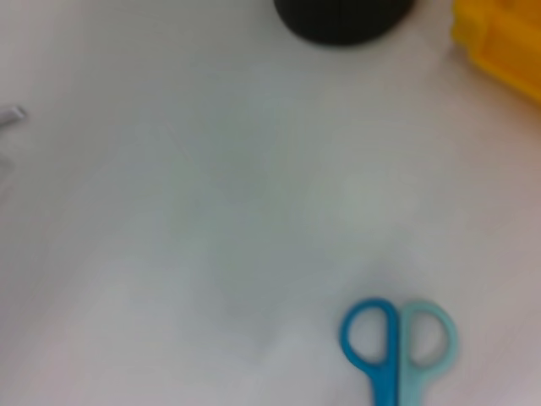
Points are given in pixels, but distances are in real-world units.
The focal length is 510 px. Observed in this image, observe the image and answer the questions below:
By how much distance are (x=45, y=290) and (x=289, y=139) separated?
14.6 centimetres

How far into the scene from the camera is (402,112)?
0.844ft

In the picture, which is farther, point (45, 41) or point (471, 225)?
point (45, 41)

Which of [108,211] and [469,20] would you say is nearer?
[469,20]

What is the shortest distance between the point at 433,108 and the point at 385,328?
110 millimetres

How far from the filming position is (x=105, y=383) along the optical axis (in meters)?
0.253

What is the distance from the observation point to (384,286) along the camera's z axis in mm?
246

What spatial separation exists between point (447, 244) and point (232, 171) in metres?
0.111

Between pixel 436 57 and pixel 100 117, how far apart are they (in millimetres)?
177

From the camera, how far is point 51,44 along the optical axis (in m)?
0.285

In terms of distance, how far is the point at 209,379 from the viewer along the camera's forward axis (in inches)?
9.77

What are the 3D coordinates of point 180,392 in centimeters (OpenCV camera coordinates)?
(-4.6, 9.1, 24.9)

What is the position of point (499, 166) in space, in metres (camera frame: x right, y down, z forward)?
(0.107, -0.018, 0.248)

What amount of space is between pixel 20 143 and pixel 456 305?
0.238 meters

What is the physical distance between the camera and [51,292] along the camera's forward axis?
0.263 meters

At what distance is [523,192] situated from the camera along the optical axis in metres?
0.244

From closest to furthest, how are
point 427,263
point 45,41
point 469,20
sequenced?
point 469,20
point 427,263
point 45,41

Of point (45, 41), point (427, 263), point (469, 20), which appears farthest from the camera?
point (45, 41)

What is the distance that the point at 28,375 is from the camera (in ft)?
0.845

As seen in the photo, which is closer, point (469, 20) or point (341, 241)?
point (469, 20)

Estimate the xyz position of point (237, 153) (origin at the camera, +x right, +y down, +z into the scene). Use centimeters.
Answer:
(-2.0, -2.6, 26.4)

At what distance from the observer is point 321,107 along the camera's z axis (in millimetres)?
263

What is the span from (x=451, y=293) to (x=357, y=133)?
89mm
